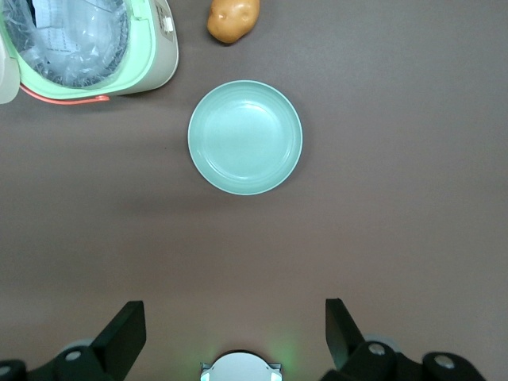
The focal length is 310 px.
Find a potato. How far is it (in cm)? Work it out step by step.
Pixel: (232, 17)
Edges: (207, 21), (255, 21)
Apparent size = 255 − 207 = 48 px
Real size ≈ 7.2 cm
Depth = focal length × real size ÷ apparent size = 310 × 7.2 ÷ 48 = 46.5 cm
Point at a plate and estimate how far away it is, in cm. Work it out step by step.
Pixel: (246, 139)
Edges: (188, 137), (302, 137)
Apparent size = 302 − 188 = 114 px
Real size ≈ 19.7 cm
Depth = focal length × real size ÷ apparent size = 310 × 19.7 ÷ 114 = 53.6 cm
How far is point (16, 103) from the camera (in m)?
0.539
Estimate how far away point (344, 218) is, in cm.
59.1
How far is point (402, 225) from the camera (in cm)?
59.4
